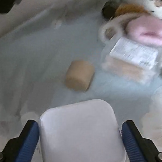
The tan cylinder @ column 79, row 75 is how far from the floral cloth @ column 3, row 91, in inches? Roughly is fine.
Measured point to point, the floral cloth @ column 3, row 91 and the tan cylinder @ column 79, row 75 are 4 inches apart.

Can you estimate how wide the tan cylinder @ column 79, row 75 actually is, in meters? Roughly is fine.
A grasp on the tan cylinder @ column 79, row 75 requires a jaw opening of about 0.03 meters.

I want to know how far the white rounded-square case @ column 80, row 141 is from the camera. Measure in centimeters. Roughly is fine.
The white rounded-square case @ column 80, row 141 has a depth from the camera of 11 centimeters.

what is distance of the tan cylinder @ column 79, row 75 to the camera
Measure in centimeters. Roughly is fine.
The estimated depth of the tan cylinder @ column 79, row 75 from the camera is 19 centimeters.

